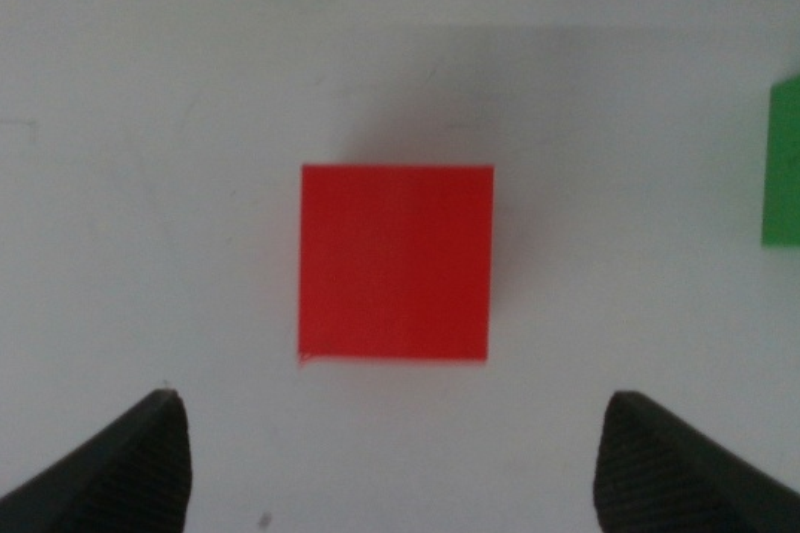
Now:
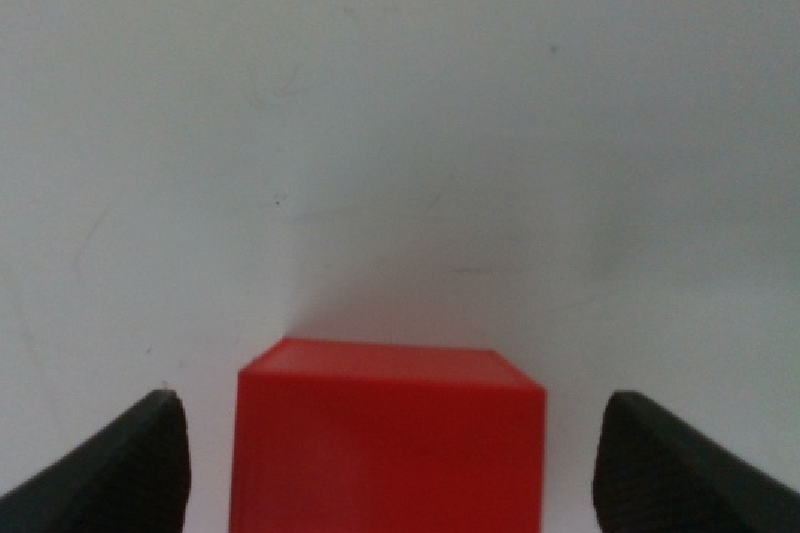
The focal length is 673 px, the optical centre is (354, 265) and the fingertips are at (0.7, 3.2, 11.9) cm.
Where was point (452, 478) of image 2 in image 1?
[439, 234]
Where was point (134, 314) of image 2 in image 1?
[222, 167]
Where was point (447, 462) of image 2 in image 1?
[436, 223]
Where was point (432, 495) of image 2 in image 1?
[427, 244]
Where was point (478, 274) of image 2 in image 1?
[464, 130]
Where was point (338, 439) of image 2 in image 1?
[368, 207]
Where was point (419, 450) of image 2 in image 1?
[418, 215]
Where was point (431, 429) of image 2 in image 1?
[425, 202]
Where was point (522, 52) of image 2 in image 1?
out of view
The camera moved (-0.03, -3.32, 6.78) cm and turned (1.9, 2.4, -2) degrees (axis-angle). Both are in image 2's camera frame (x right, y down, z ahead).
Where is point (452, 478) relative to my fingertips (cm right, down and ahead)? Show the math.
Same point in image 1: (439, 234)
Lens distortion: small
Without the rotation = (439, 234) rotated by (-1.9, -2.4, 2) degrees = (411, 259)
Parallax in y = 259 - 478 = -219 px
Pixels from centre = 259 - 265 = -6 px
Depth = (focal length * move down - pixels from centre * move ahead) / parallax = (673 * (-3.32) - (-6) * 6.78) / (-219) = (-2234.36 - (-40.68)) / (-219) = -2193.68 / (-219) = 10.0 cm
Right of the camera = (x - centre x) * depth / focal length = (452 - 354) * 10.0 / 673 = 1.5 cm
Down from the camera = (y - centre y) * depth / focal length = (478 - 265) * 10.0 / 673 = 3.2 cm
Offset = (right, down, depth) - fingertips = (1.5, 3.2, 10.0) - (0.7, 3.2, 11.9) = (0.8, 0.0, -1.9) cm
Would the fingertips close on that exact spot? yes
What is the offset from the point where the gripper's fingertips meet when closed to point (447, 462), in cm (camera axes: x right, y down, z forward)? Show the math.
Same point in image 1: (436, 223)
Lens distortion: small
Without the rotation = (436, 223) rotated by (-1.9, -2.4, 2) degrees = (408, 248)
Parallax in y = 248 - 462 = -214 px
Pixels from centre = 248 - 265 = -17 px
Depth = (focal length * move down - pixels from centre * move ahead) / parallax = (673 * (-3.32) - (-17) * 6.78) / (-214) = (-2234.36 - (-115.26)) / (-214) = -2119.1 / (-214) = 9.9 cm
Right of the camera = (x - centre x) * depth / focal length = (447 - 354) * 9.9 / 673 = 1.4 cm
Down from the camera = (y - centre y) * depth / focal length = (462 - 265) * 9.9 / 673 = 2.9 cm
Offset = (right, down, depth) - fingertips = (1.4, 2.9, 9.9) - (0.7, 3.2, 11.9) = (0.7, -0.3, -2.0) cm
Would the fingertips close on that exact spot? yes
